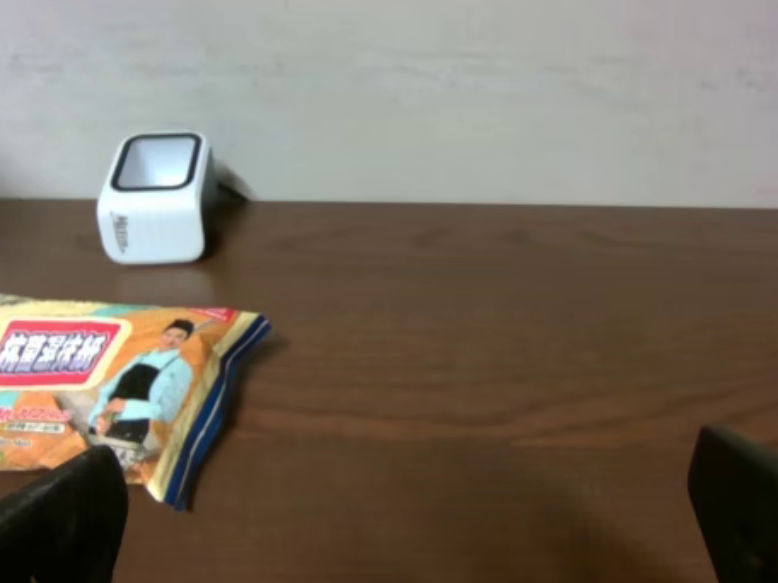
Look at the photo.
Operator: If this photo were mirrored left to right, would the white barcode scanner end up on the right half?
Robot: yes
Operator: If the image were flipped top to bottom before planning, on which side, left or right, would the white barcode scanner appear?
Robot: left
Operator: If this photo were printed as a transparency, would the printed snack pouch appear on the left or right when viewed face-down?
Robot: right
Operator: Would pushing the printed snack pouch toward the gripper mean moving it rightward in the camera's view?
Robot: yes
